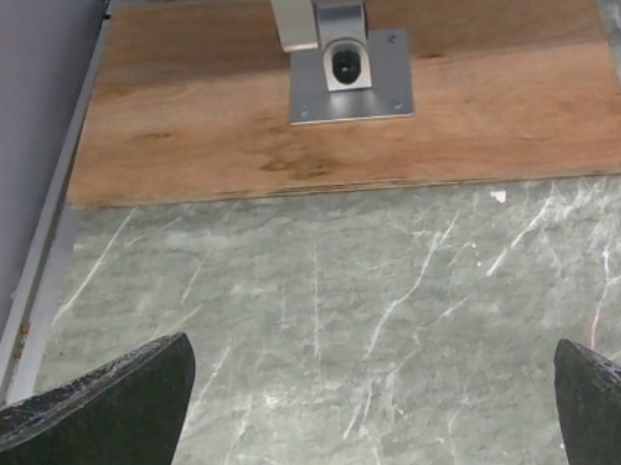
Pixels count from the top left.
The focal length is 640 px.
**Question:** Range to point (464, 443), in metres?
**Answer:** I'd say 0.375 metres.

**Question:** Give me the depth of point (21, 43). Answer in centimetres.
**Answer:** 55.9 centimetres, roughly.

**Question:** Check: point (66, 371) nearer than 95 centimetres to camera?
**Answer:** Yes.

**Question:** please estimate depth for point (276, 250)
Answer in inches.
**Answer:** Point (276, 250) sits about 18.7 inches away.

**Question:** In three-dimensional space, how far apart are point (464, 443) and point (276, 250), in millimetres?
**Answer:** I get 194 millimetres.

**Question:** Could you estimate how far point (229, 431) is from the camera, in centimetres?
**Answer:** I'd say 40.6 centimetres.

